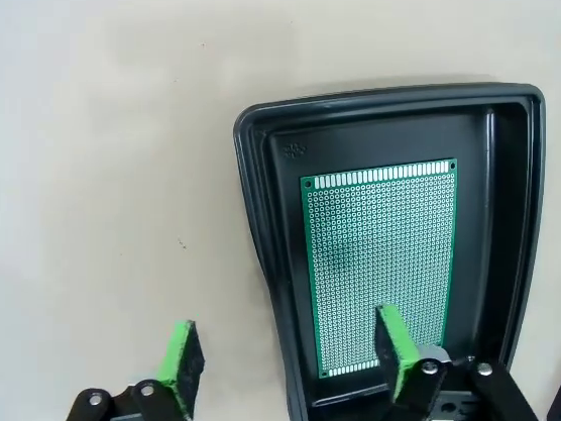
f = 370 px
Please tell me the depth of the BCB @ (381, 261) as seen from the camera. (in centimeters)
17.1 centimeters.
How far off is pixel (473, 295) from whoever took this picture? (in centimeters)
Looks like 18.5 centimeters.
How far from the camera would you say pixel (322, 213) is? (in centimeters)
Pixel (322, 213) sits about 15.9 centimeters away.
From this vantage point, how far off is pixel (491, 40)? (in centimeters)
It's 14.6 centimeters away.
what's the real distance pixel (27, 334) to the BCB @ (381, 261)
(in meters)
They're about 0.195 meters apart.
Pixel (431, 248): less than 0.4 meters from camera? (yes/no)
Yes
